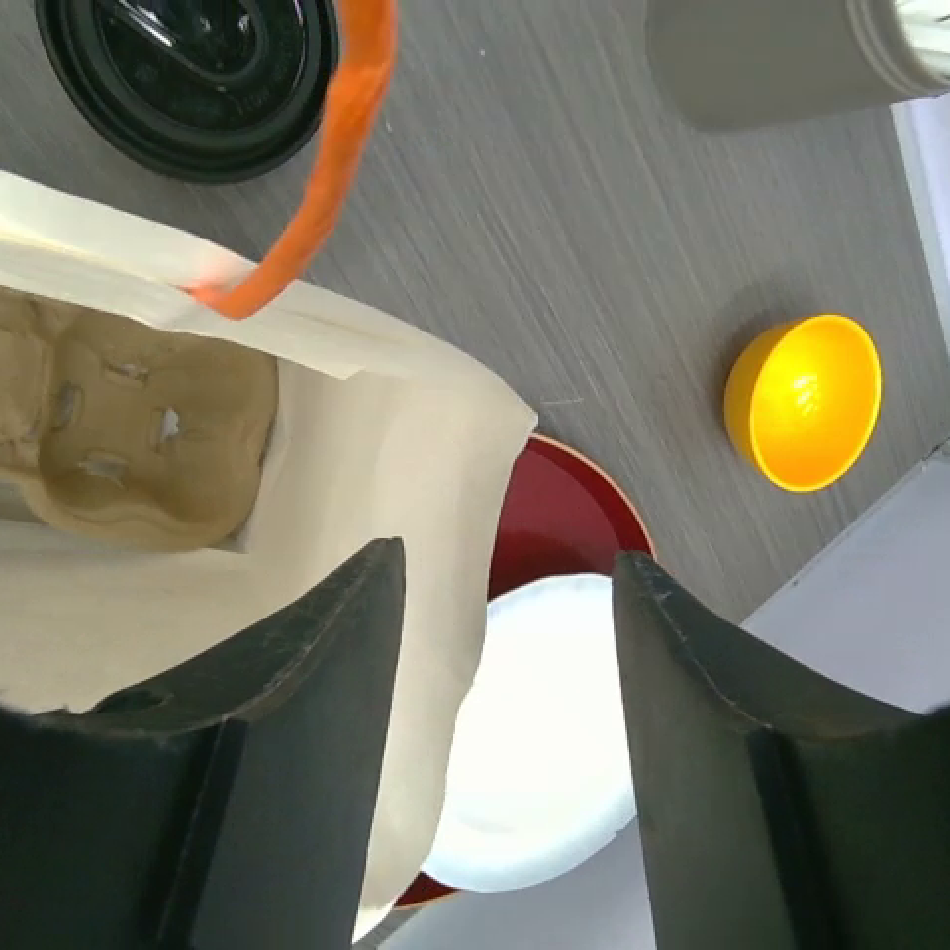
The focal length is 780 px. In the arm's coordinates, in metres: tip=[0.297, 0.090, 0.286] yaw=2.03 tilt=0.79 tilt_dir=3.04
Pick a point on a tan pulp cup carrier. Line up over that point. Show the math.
Tan pulp cup carrier: at (127, 426)
Where the gripper would land: (476, 548)
Gap right in the picture: about -0.059 m
Gap up in the picture: about -0.010 m, ignoring height (the point only appears above the landing spot because of the viewpoint)
Picture right, in the arm's axes = (cos(yaw), sin(yaw)) = (cos(2.03), sin(2.03)) = (-0.443, 0.896)
Picture up, in the arm's axes = (-sin(yaw), cos(yaw)) = (-0.896, -0.443)
Move = gap right * picture right + gap up * picture up = -0.059 * (-0.443, 0.896) + (-0.010) * (-0.896, -0.443) = (0.035, -0.048) m
Goal = tip + move = (0.297, 0.090) + (0.035, -0.048) = (0.332, 0.042) m
Length of the move = sqrt(0.035^2 + (-0.048)^2) = 0.059 m
Lined up before moving (within 0.02 m)? 0.059 >= 0.02, so no
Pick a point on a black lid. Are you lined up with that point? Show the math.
Black lid: at (206, 90)
Where the gripper would land: (476, 548)
Gap right in the picture: about -0.028 m
Gap up in the picture: about 0.112 m
Picture right, in the arm's axes = (cos(yaw), sin(yaw)) = (cos(2.03), sin(2.03)) = (-0.443, 0.896)
Picture up, in the arm's axes = (-sin(yaw), cos(yaw)) = (-0.896, -0.443)
Move = gap right * picture right + gap up * picture up = -0.028 * (-0.443, 0.896) + 0.112 * (-0.896, -0.443) = (-0.088, -0.075) m
Goal = tip + move = (0.297, 0.090) + (-0.088, -0.075) = (0.209, 0.015) m
Length of the move = sqrt((-0.088)^2 + (-0.075)^2) = 0.116 m
Lined up (within 0.02 m)? 0.116 >= 0.02, so no
